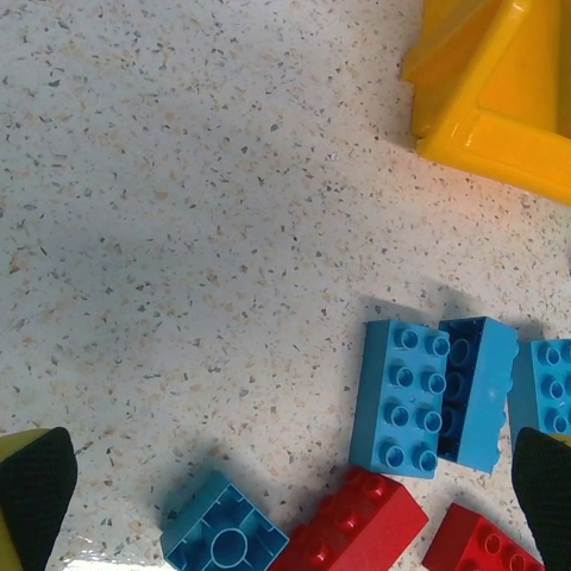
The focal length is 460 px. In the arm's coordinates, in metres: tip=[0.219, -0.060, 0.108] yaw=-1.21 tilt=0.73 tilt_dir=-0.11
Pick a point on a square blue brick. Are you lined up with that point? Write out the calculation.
Square blue brick: at (223, 537)
Going straight down, the gripper lands at: (201, 407)
Offset right in the picture ≈ 0.007 m
Offset up in the picture ≈ -0.044 m
Picture right, in the arm's axes = (cos(yaw), sin(yaw)) = (cos(-1.21), sin(-1.21)) = (0.353, -0.936)
Picture up, in the arm's axes = (-sin(yaw), cos(yaw)) = (0.936, 0.353)
Move = offset right · picture right + offset up · picture up = 0.007 · (0.353, -0.936) + (-0.044) · (0.936, 0.353) = (-0.039, -0.022) m
New position = tip + move = (0.219, -0.060) + (-0.039, -0.022) = (0.180, -0.082) m
Length of the move = √((-0.039)² + (-0.022)²) = 0.045 m
Lined up (within 0.02 m)? 0.045 ≥ 0.02, so no
